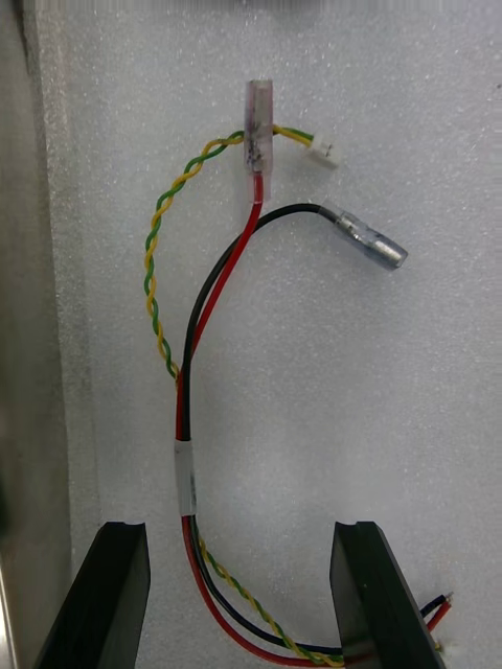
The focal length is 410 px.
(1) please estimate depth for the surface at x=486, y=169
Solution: 0.094 m
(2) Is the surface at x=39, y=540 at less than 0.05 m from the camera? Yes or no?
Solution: No
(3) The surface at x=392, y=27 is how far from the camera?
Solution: 0.087 m
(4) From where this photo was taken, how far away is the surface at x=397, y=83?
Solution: 0.090 m
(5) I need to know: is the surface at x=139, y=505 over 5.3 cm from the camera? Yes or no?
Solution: Yes
